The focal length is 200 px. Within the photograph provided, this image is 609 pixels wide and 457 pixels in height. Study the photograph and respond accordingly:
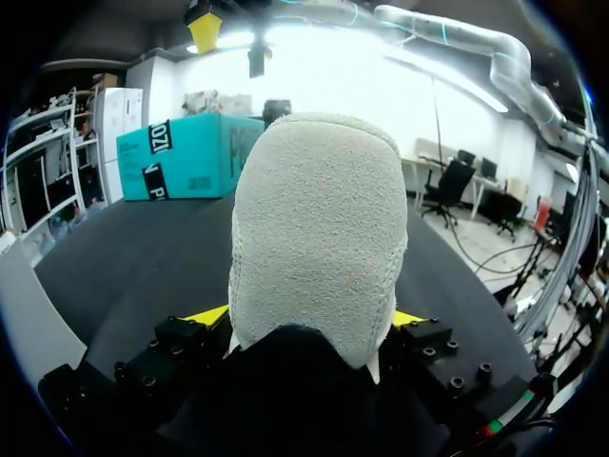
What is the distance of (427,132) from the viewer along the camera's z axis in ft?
8.787

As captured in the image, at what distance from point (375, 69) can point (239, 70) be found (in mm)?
2184

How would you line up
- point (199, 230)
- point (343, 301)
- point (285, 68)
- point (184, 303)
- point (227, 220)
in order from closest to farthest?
point (343, 301)
point (184, 303)
point (199, 230)
point (227, 220)
point (285, 68)

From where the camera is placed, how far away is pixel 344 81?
7.853 ft

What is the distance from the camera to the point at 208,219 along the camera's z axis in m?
0.266

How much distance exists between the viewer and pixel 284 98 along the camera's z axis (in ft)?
8.305

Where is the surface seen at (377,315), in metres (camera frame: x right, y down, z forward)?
(0.025, 0.028, 0.062)

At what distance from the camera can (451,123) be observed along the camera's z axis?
2.548 metres

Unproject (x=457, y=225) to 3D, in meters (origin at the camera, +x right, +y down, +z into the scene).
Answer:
(2.276, -0.125, 2.372)

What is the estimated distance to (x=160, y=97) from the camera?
2113 mm

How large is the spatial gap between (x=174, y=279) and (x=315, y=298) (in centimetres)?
15.6

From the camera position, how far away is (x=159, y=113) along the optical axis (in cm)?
224.5

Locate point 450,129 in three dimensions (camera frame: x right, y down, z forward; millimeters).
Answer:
(2686, -1925, 2600)

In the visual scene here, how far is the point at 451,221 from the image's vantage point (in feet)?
7.894

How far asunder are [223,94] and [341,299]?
11.801 feet

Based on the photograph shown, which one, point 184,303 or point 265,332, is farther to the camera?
point 184,303

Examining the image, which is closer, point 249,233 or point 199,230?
point 249,233

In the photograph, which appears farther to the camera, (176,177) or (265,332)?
(176,177)

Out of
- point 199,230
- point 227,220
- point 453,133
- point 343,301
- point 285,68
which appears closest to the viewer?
point 343,301

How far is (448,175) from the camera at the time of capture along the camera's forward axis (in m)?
1.942

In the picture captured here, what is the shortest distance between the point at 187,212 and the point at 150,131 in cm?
19.6

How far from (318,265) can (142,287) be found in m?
0.177

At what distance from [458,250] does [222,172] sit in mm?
2375
